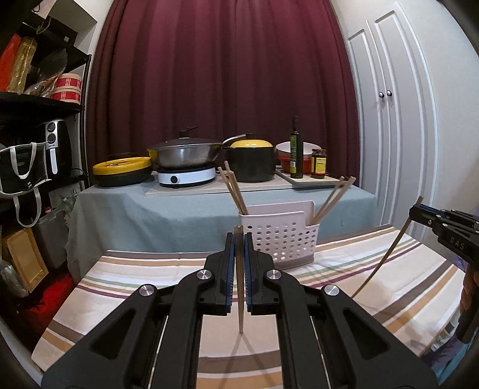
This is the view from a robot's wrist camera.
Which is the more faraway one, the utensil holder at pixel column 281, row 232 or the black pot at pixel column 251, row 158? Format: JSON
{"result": "black pot"}

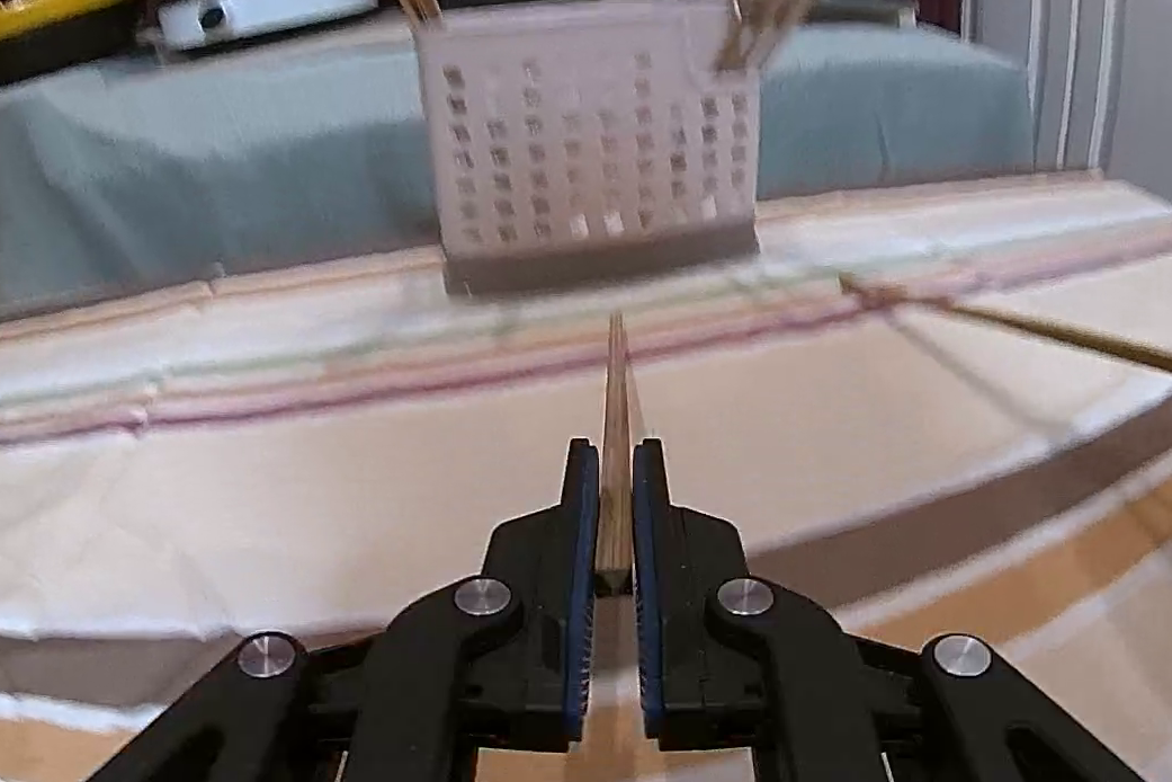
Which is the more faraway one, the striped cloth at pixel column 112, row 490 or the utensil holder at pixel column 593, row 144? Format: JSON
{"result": "utensil holder"}

